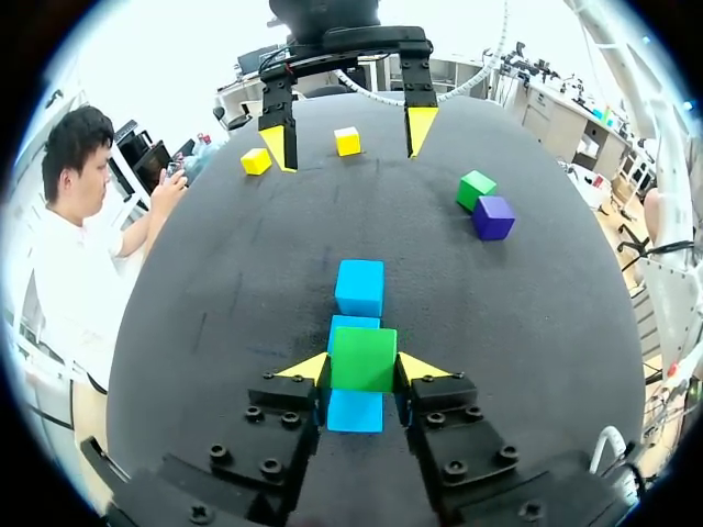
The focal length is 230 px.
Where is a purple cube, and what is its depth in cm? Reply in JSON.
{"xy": [494, 216], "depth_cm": 17.6}
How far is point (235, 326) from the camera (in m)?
0.176
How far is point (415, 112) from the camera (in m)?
0.125
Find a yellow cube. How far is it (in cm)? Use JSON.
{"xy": [257, 159], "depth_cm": 28.2}
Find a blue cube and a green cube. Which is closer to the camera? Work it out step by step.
Blue cube: at (359, 279), depth: about 15.7 cm
Green cube: at (365, 350), depth: about 10.2 cm
Depths: 10.2 < 15.7
Closer: green cube
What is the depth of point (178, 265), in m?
0.222
